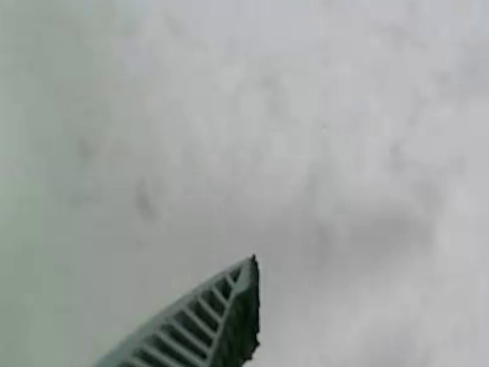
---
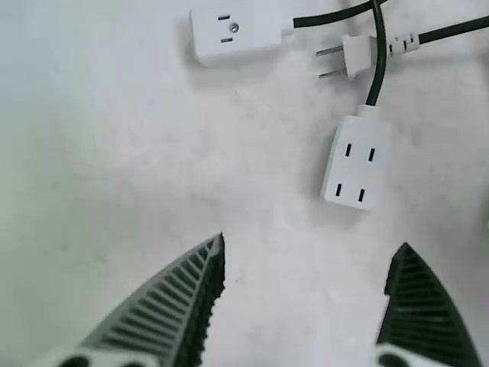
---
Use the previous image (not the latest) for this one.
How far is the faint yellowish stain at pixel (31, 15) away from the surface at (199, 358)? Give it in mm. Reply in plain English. 143 mm
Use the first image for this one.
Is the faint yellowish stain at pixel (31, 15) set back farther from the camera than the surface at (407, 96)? yes
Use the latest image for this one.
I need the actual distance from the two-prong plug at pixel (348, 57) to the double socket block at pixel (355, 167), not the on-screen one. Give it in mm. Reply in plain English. That's roughly 59 mm.
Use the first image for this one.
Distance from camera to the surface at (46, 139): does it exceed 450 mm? no
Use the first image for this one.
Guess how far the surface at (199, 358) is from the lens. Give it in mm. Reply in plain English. It's roughly 95 mm from the lens.
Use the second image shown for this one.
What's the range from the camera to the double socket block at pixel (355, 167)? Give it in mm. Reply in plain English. Approximately 190 mm.
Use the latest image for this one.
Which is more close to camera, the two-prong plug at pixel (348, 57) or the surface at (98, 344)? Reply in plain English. The surface at (98, 344) is nearer.
